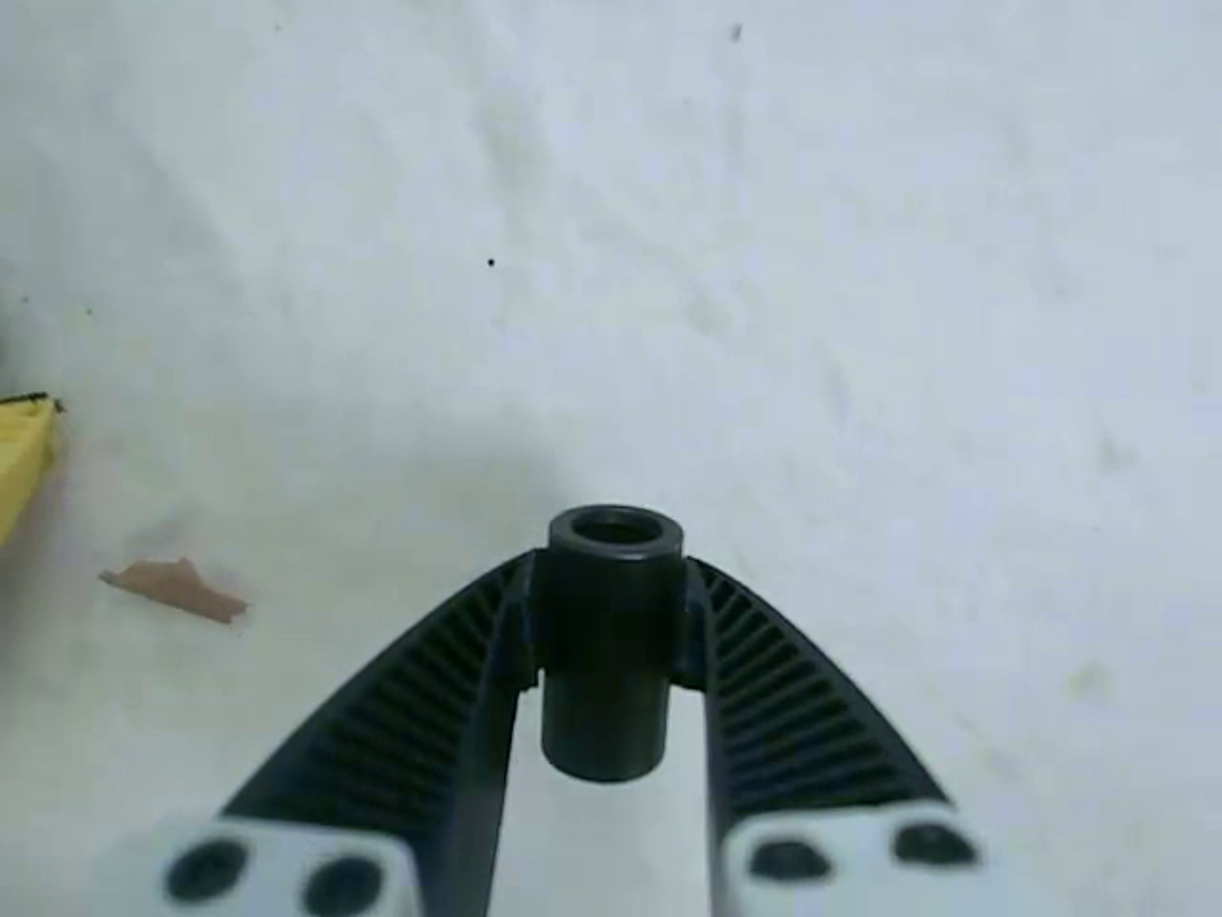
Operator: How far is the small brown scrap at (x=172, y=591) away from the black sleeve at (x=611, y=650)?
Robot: 89 mm
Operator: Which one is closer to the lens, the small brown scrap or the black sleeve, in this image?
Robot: the black sleeve
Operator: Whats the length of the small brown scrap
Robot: 22 mm
